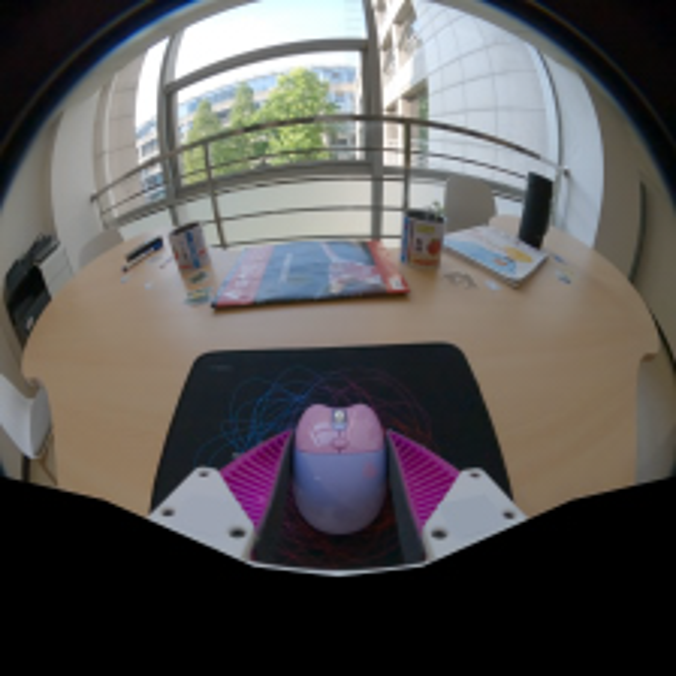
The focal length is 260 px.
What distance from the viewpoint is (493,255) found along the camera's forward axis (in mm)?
445

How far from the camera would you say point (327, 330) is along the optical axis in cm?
30.4

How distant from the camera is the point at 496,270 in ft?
1.300

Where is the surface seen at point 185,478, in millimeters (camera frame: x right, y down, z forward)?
(-128, 118, 169)

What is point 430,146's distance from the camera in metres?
1.278

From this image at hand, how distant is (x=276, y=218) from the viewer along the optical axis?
1.671 m

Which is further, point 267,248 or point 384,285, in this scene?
point 267,248

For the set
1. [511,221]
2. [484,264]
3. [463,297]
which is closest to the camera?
[463,297]

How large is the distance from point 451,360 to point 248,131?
5.846 feet

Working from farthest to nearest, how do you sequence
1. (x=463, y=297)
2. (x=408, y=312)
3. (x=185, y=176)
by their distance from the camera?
(x=185, y=176) → (x=463, y=297) → (x=408, y=312)

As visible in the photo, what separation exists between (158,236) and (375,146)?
138.2 cm

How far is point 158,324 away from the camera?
0.329m

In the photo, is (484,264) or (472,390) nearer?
(472,390)

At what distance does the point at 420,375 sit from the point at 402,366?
21mm

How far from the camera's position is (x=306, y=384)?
0.802 feet

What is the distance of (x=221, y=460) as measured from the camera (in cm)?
18.5

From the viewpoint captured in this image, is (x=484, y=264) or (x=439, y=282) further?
(x=484, y=264)

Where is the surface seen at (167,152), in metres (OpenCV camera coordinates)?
(-1.272, -1.374, 1.241)

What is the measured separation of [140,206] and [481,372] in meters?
2.531

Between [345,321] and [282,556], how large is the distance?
258 mm

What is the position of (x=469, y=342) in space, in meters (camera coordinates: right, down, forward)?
(0.152, 0.006, 0.282)

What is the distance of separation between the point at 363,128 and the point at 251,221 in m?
1.007

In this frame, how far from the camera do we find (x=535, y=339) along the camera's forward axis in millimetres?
280
